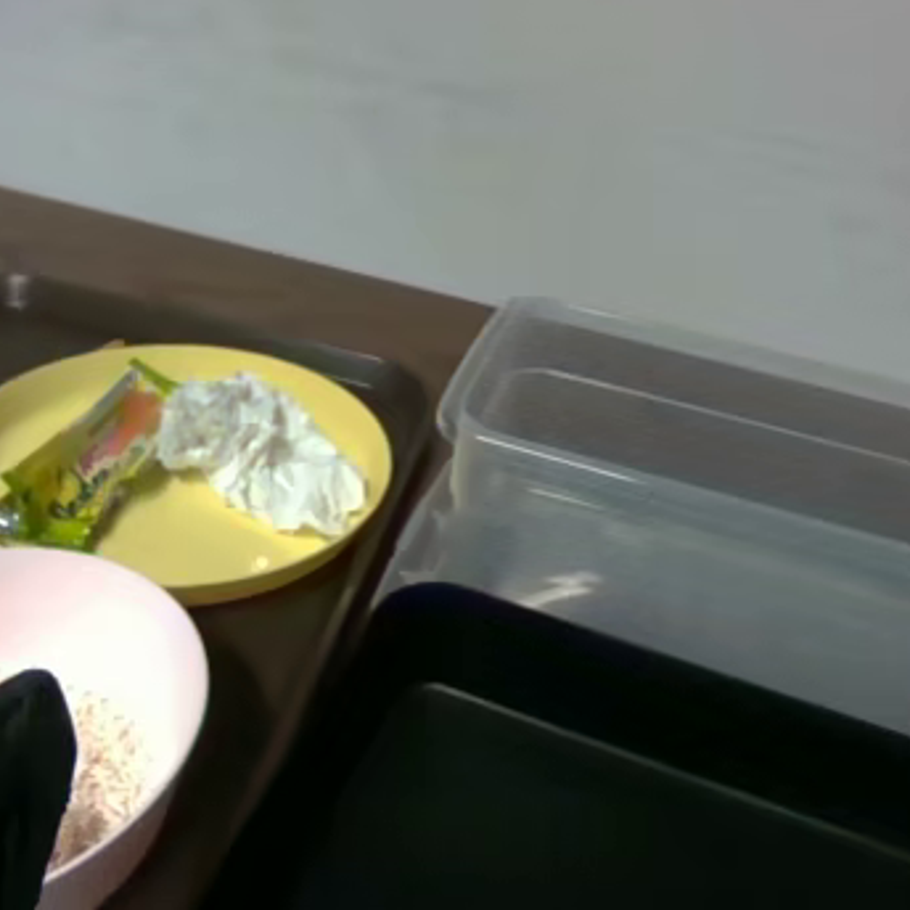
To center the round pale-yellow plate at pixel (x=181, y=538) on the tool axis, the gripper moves 4.8 inches left and 4.5 inches down.
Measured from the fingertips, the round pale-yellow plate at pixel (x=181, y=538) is 11.1 inches away.
